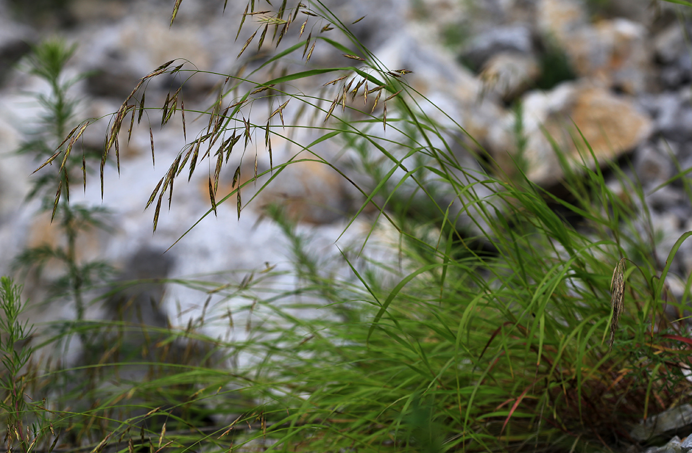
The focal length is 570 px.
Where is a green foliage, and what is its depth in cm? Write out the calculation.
Position in the image: (47, 183)
Endpoints: (47, 42), (77, 318)
Size in the image = sqrt((77 - 47)^2 + (318 - 42)^2) = 278 px
True size ≈ 31.6 cm
Depth = focal length * true size / size in the image = 570 * 31.6 / 278 = 64.8 cm
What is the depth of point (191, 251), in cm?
85.6
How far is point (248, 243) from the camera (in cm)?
86.1
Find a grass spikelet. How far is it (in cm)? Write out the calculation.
Position in the image: (616, 298)
Endpoints: (609, 351), (620, 259)
Size in the image = sqrt((620 - 609)^2 + (351 - 259)^2) = 93 px
True size ≈ 5.8 cm
Depth = focal length * true size / size in the image = 570 * 5.8 / 93 = 35.5 cm
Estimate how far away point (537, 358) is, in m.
0.480
